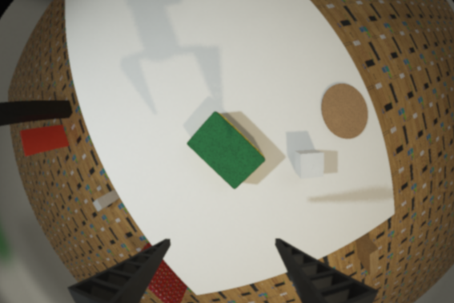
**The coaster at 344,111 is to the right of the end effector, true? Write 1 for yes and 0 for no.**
1

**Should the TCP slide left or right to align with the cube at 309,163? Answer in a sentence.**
Horizontally, the cube at 309,163 is offset from the gripper to the right.

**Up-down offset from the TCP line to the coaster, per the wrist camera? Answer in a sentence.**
In the end effector frame, the vertical misalignment between the approach axis and the coaster is 15.7 cm up.

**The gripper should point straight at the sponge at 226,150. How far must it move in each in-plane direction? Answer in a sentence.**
In its own frame, the gripper should go toward the sponge at 226,150 by 0.3 cm to the right and 8.7 cm up.

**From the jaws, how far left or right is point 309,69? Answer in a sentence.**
To line the gripper up with point 309,69, it needs to move 13.3 cm to the right.

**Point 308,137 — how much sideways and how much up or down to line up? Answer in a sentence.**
Centering the claw on point 308,137 means moving it 13.2 cm to the right and 11.0 cm up.

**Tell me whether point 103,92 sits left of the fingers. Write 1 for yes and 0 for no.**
1

